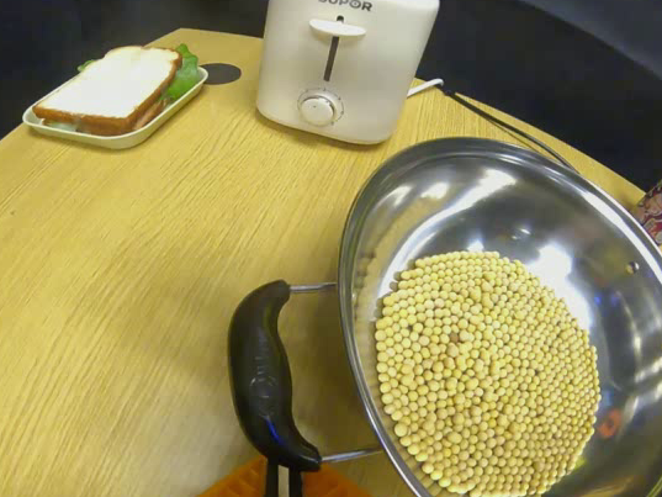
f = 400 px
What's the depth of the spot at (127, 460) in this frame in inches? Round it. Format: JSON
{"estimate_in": 5}

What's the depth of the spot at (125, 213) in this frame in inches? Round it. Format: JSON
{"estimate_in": 9}

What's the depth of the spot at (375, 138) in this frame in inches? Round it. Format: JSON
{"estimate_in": 12}

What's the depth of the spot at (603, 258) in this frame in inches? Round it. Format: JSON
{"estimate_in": 9}

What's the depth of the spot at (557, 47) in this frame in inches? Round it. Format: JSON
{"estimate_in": 17}

